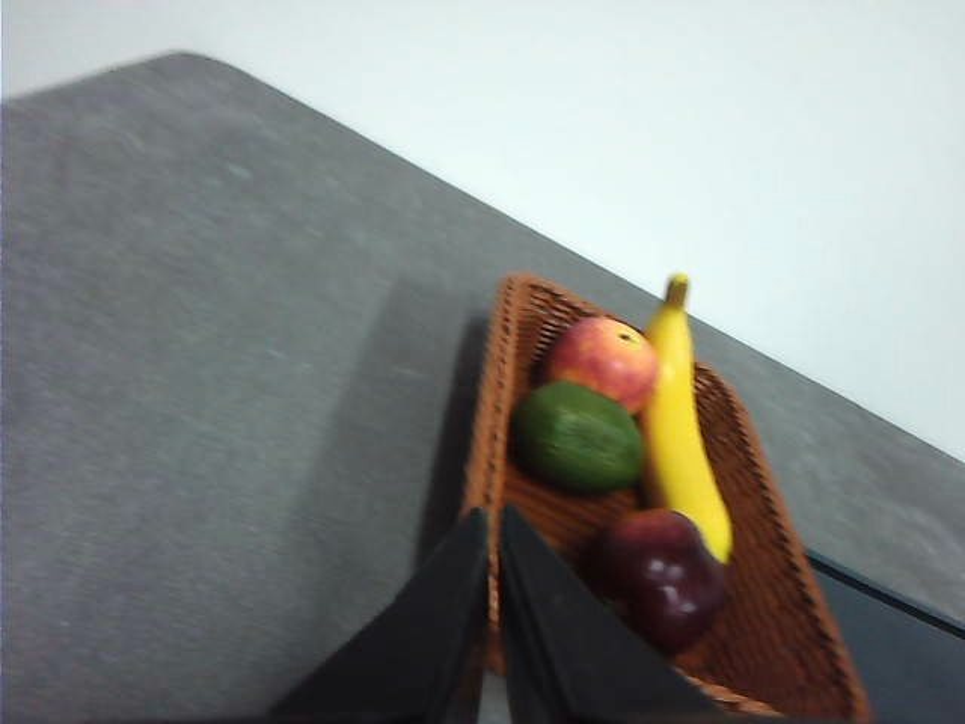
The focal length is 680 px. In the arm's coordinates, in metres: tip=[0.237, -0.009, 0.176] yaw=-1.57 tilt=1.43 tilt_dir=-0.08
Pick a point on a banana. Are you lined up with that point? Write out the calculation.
Banana: at (679, 423)
Going straight down, the gripper lands: below the image
Offset right in the image ≈ 0.177 m
Offset up in the image ≈ 0.263 m
Image right, in the arm's axes = (cos(yaw), sin(yaw)) = (cos(-1.57), sin(-1.57)) = (0.001, -1.000)
Image up, in the arm's axes = (-sin(yaw), cos(yaw)) = (1.000, 0.001)
Move = offset right × image right + offset up × image up = 0.177 × (0.001, -1.000) + 0.263 × (1.000, 0.001) = (0.263, -0.177) m
Target = tip + move = (0.237, -0.009) + (0.263, -0.177) = (0.500, -0.186) m
Distance to move = √(0.263² + (-0.177)²) = 0.317 m
Lined up (within 0.02 m)? 0.317 ≥ 0.02, so no
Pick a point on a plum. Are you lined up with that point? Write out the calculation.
Plum: at (658, 575)
Going straight down, the gripper lands: below the image
Offset right in the image ≈ 0.126 m
Offset up in the image ≈ 0.117 m
Image right, in the arm's axes = (cos(yaw), sin(yaw)) = (cos(-1.57), sin(-1.57)) = (0.001, -1.000)
Image up, in the arm's axes = (-sin(yaw), cos(yaw)) = (1.000, 0.001)
Move = offset right × image right + offset up × image up = 0.126 × (0.001, -1.000) + 0.117 × (1.000, 0.001) = (0.117, -0.126) m
Target = tip + move = (0.237, -0.009) + (0.117, -0.126) = (0.354, -0.135) m
Distance to move = √(0.117² + (-0.126)²) = 0.172 m
Lined up (within 0.02 m)? 0.172 ≥ 0.02, so no
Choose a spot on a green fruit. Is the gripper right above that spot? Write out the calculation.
Green fruit: at (575, 435)
Going straight down, the gripper lands: below the image
Offset right in the image ≈ 0.096 m
Offset up in the image ≈ 0.202 m
Image right, in the arm's axes = (cos(yaw), sin(yaw)) = (cos(-1.57), sin(-1.57)) = (0.001, -1.000)
Image up, in the arm's axes = (-sin(yaw), cos(yaw)) = (1.000, 0.001)
Move = offset right × image right + offset up × image up = 0.096 × (0.001, -1.000) + 0.202 × (1.000, 0.001) = (0.202, -0.096) m
Target = tip + move = (0.237, -0.009) + (0.202, -0.096) = (0.439, -0.105) m
Distance to move = √(0.202² + (-0.096)²) = 0.224 m
Lined up (within 0.02 m)? 0.224 ≥ 0.02, so no
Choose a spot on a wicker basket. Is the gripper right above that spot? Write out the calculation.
Wicker basket: at (762, 634)
Going straight down, the gripper lands: below the image
Offset right in the image ≈ 0.209 m
Offset up in the image ≈ 0.137 m
Image right, in the arm's axes = (cos(yaw), sin(yaw)) = (cos(-1.57), sin(-1.57)) = (0.001, -1.000)
Image up, in the arm's axes = (-sin(yaw), cos(yaw)) = (1.000, 0.001)
Move = offset right × image right + offset up × image up = 0.209 × (0.001, -1.000) + 0.137 × (1.000, 0.001) = (0.137, -0.209) m
Target = tip + move = (0.237, -0.009) + (0.137, -0.209) = (0.374, -0.218) m
Distance to move = √(0.137² + (-0.209)²) = 0.250 m
Lined up (within 0.02 m)? 0.250 ≥ 0.02, so no
